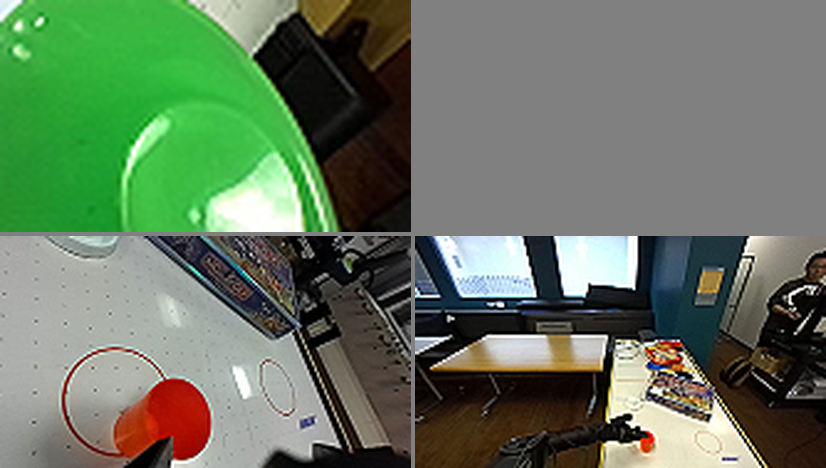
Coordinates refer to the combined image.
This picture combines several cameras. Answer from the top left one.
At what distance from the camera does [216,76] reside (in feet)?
0.510

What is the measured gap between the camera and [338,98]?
216 millimetres

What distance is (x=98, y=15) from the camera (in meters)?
0.162

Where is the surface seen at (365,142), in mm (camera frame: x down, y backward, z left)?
(71, -1029, -434)

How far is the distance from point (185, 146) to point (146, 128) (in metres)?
0.024

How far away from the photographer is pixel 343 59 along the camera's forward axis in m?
0.223

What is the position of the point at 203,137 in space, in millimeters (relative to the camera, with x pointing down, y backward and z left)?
(10, -183, 1)

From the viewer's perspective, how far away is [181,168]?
0.191 metres

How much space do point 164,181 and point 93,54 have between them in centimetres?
6.7

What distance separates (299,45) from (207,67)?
8.7cm

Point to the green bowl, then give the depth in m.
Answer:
(142, 172), 0.205 m

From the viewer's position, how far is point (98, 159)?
209 millimetres

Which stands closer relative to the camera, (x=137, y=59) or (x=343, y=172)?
(x=137, y=59)

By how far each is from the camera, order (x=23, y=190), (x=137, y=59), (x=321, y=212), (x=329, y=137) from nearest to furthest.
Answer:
(x=321, y=212), (x=137, y=59), (x=23, y=190), (x=329, y=137)

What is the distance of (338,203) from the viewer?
111.7 centimetres

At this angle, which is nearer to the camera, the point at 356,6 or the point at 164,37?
the point at 164,37

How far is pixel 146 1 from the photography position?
14.0 cm

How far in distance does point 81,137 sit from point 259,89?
4.57 inches
